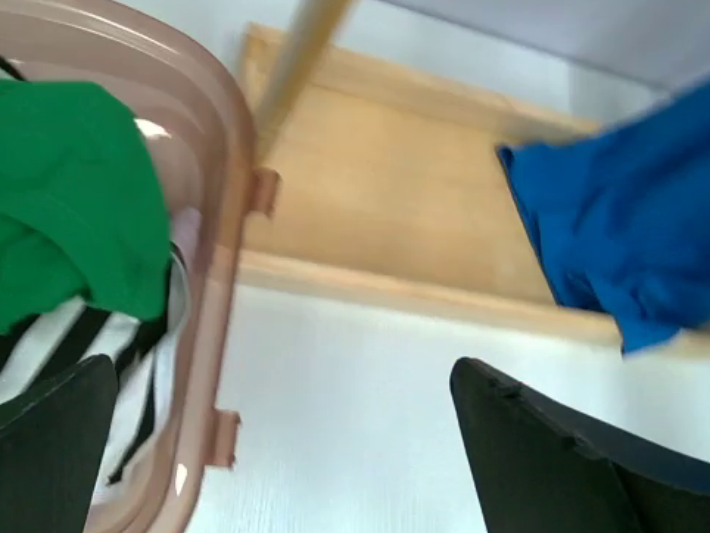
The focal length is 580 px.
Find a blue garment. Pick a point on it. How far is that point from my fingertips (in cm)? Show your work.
Where the fingertips would meet: at (287, 367), depth ≈ 14.9 cm
Blue garment: at (644, 212), depth ≈ 60.0 cm
Ahead = object depth - fingertip depth = 60.0 - 14.9 = 45.1 cm
Right of the fingertips ≈ 37.0 cm
Down from the fingertips ≈ -10.3 cm
Total distance = √(ahead² + right² + down²) = √(45.1² + 37.0² + (-10.3)²) = 59.2 cm
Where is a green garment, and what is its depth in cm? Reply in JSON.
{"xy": [9, 202], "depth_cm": 33.6}
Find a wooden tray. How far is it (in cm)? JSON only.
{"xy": [396, 217], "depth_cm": 57.6}
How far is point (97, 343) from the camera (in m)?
0.379
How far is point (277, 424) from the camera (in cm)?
49.7
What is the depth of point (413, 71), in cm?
57.0
